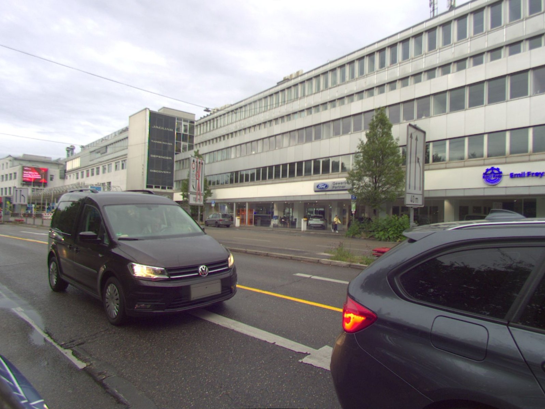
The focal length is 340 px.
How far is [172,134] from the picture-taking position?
62.1m

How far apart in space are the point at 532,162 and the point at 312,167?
1885cm

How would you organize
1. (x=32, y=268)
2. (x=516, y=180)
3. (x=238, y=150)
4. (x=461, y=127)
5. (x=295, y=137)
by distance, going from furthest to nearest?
(x=238, y=150) > (x=295, y=137) > (x=461, y=127) > (x=516, y=180) > (x=32, y=268)

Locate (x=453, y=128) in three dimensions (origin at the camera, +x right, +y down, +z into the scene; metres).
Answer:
(12.91, -5.24, 23.94)

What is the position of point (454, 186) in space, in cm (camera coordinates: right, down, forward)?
(1279, -125, 2370)

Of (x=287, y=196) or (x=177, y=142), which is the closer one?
(x=287, y=196)

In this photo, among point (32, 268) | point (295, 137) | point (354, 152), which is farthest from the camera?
point (295, 137)

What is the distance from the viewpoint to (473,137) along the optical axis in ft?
83.1

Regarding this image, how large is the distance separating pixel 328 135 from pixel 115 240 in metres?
31.9

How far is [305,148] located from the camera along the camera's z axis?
35.5 m

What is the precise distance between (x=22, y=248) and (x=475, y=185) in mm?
25210

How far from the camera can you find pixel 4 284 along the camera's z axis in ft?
22.5

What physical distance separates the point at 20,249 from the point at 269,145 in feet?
102

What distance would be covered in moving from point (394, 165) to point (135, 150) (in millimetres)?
50911

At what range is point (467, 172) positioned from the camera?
75.6 ft

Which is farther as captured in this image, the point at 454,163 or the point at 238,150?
the point at 238,150

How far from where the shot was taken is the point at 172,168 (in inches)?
2441

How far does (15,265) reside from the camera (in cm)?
931

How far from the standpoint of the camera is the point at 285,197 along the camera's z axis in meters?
37.6

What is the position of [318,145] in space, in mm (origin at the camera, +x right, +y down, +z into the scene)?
(4608, -5738, 34065)

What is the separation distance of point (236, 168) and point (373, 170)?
24985 mm

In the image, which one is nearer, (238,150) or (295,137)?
(295,137)

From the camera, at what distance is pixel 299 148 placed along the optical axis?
36358 mm
